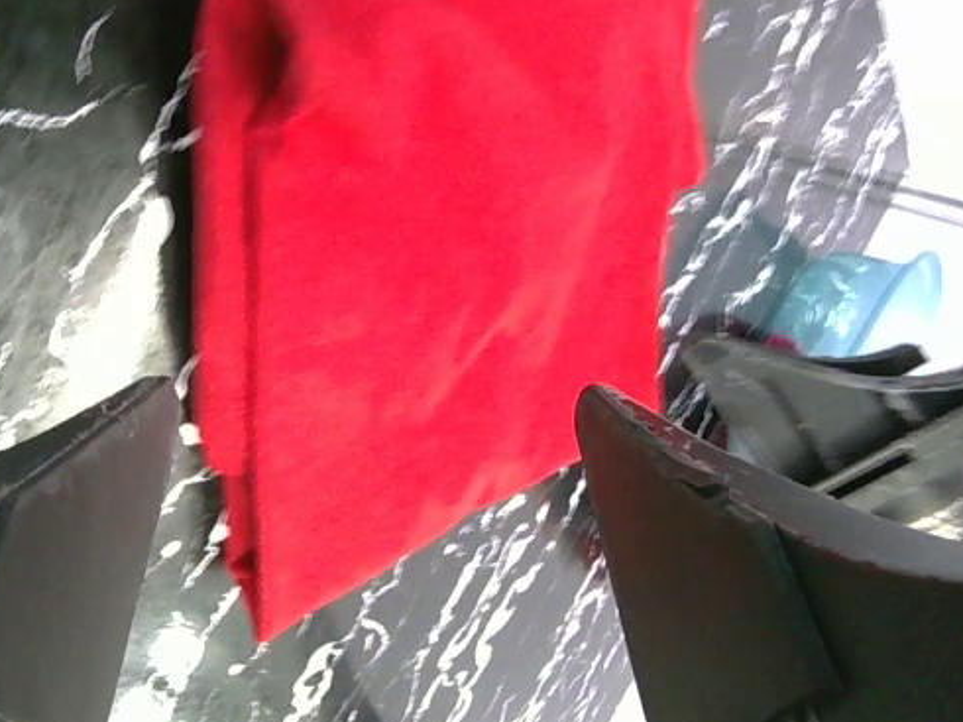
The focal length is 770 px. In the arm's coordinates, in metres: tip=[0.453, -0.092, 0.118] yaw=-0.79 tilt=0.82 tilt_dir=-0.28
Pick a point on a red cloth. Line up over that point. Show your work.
Red cloth: pixel (451, 146)
Going straight down, the gripper lands at: (124, 234)
Gap right in the image ≈ 0.094 m
Gap up in the image ≈ 0.015 m
Image right, in the arm's axes = (cos(yaw), sin(yaw)) = (cos(-0.79), sin(-0.79)) = (0.704, -0.710)
Image up, in the arm's axes = (-sin(yaw), cos(yaw)) = (0.710, 0.704)
Move = gap right · image right + gap up · image up = 0.094 · (0.704, -0.710) + 0.015 · (0.710, 0.704) = (0.077, -0.056) m
Target = tip + move = (0.453, -0.092) + (0.077, -0.056) = (0.530, -0.148) m
Distance to move = √(0.077² + (-0.056)²) = 0.095 m
Lined up before moving (within 0.02 m)? 0.095 ≥ 0.02, so no
